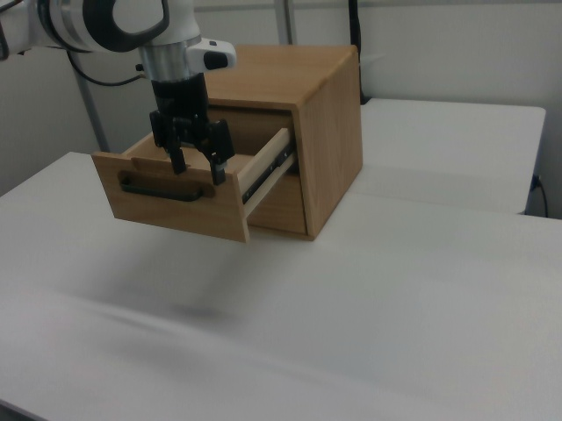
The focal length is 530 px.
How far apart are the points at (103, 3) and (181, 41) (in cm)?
12.4
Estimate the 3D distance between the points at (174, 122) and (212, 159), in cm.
8.3
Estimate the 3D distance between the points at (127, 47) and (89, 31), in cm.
4.9
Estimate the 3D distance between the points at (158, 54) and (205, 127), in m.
0.121
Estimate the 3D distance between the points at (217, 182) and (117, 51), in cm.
24.7
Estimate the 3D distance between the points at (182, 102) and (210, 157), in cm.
9.0
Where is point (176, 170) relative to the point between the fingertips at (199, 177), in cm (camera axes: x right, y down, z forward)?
-4.0, -1.2, 1.4
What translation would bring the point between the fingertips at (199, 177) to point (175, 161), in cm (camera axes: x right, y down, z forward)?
-4.1, -2.6, 0.8
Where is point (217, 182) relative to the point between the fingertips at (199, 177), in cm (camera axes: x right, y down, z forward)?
3.2, 1.0, -3.6
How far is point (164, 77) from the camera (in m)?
0.722
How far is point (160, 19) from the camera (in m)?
0.656
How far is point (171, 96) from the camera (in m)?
0.742
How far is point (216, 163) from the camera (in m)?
0.793
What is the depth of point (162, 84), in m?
0.755
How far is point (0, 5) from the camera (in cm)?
63.3
